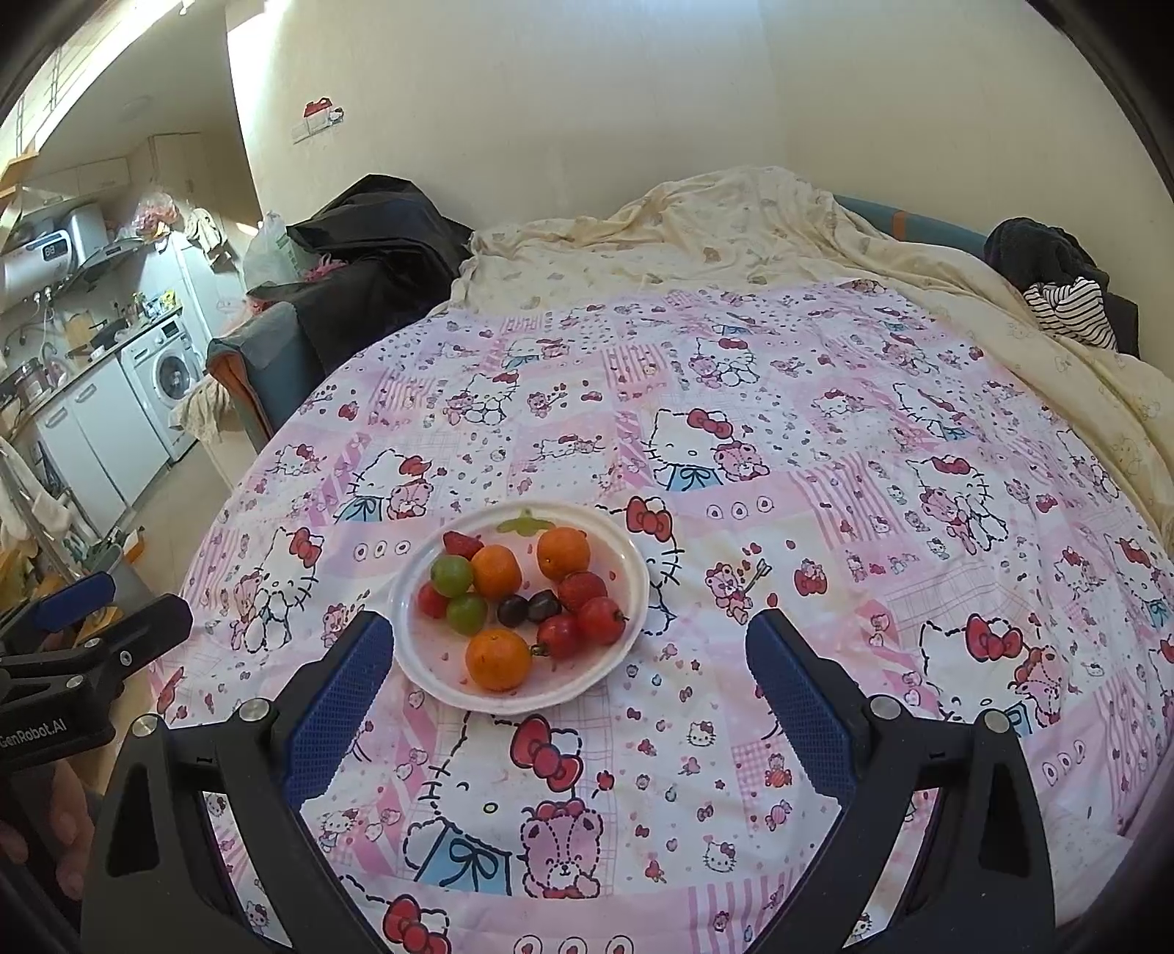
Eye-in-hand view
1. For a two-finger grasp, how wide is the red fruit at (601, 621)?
3.2cm
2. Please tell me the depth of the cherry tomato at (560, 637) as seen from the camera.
29.6cm
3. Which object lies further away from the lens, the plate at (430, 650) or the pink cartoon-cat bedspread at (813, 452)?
the pink cartoon-cat bedspread
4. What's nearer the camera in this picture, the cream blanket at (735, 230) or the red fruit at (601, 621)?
the red fruit
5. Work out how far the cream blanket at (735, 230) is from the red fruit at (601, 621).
133.3cm
